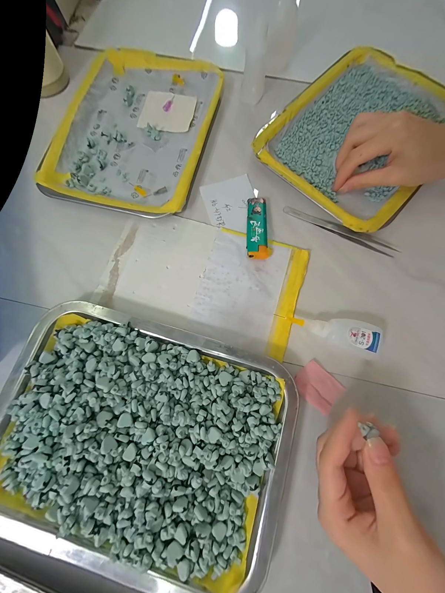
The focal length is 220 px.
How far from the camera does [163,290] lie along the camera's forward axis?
24.8 cm

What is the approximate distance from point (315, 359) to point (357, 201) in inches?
7.91

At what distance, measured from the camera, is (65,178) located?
28.4 cm

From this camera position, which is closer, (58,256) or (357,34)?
(58,256)

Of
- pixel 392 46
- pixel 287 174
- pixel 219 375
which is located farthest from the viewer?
pixel 392 46

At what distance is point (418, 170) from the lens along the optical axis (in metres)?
0.223

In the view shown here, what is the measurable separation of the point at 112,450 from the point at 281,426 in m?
0.144

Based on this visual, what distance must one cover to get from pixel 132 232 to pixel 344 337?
259 mm

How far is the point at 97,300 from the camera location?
245 mm

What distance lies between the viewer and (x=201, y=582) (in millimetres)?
170

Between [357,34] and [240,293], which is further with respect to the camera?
[357,34]

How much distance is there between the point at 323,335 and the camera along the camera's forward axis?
0.728 ft

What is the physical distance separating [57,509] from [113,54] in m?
0.545

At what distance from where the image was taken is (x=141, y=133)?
12.07 inches

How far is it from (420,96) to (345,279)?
29.4cm

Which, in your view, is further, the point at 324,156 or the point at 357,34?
the point at 357,34

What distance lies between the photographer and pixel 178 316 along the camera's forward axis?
0.239 meters

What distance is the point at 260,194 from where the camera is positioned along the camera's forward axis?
0.282m

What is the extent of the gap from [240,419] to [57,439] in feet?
0.502

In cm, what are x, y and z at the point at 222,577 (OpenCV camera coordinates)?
(0.0, 21.7, 17.2)

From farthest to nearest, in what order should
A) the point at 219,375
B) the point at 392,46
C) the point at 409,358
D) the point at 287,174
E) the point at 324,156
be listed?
the point at 392,46, the point at 324,156, the point at 287,174, the point at 409,358, the point at 219,375

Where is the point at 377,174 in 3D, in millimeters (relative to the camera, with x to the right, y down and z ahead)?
(172, -136, 248)

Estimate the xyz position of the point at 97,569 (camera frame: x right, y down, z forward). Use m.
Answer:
(-0.096, 0.209, 0.171)
